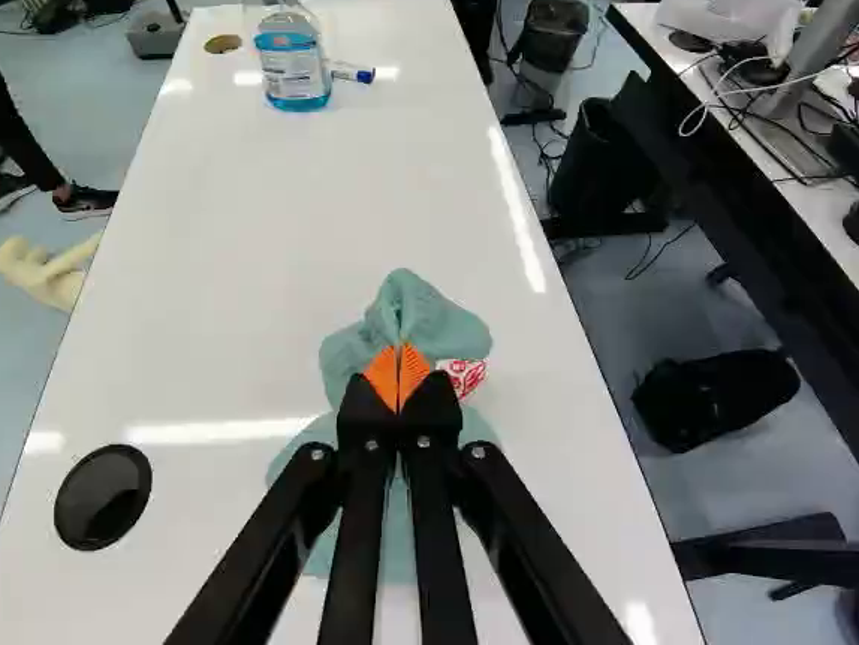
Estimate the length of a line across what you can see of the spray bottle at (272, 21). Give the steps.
Real span ~ 9.3 cm
Edges: (248, 28), (308, 11)
Span in the image = sqrt((308 - 248)**2 + (28 - 11)**2) = 62 px
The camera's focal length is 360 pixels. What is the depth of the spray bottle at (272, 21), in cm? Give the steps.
Depth = focal length * real span / span in the image = 360 * 9.3 / 62 = 54.0 cm
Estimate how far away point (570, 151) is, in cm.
131.5
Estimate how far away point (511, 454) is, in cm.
34.3
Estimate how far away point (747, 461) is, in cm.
103.7
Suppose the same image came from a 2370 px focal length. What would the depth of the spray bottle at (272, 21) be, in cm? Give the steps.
Depth = focal length * real span / span in the image = 2370 * 9.3 / 62 = 355.5 cm
